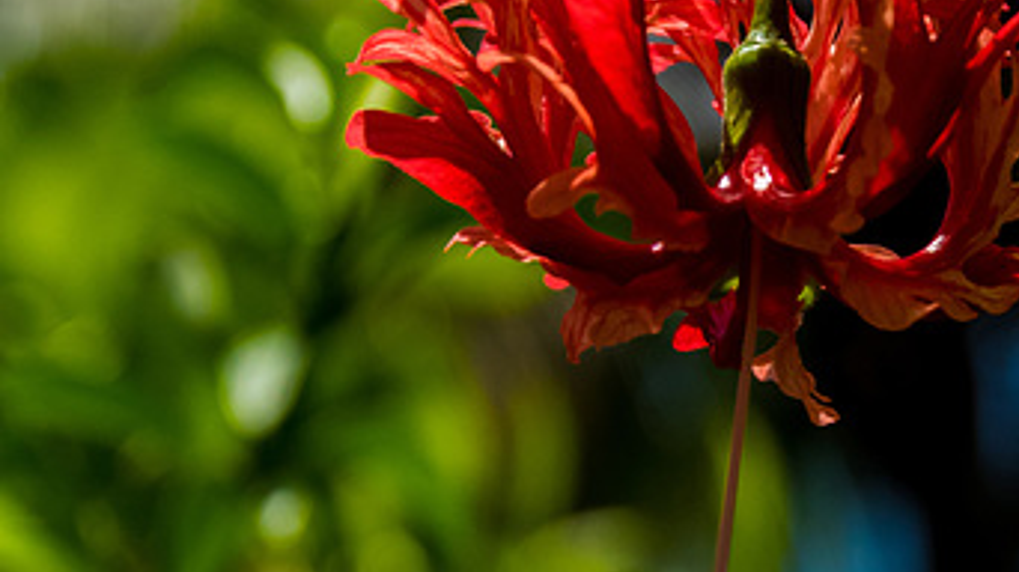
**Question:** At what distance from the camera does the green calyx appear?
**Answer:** Approx. 9.7 in

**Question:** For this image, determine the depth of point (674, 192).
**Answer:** Approx. 9.8 in

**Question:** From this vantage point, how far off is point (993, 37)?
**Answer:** Approx. 9.5 in

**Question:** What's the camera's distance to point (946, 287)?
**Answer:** Approx. 9.8 in

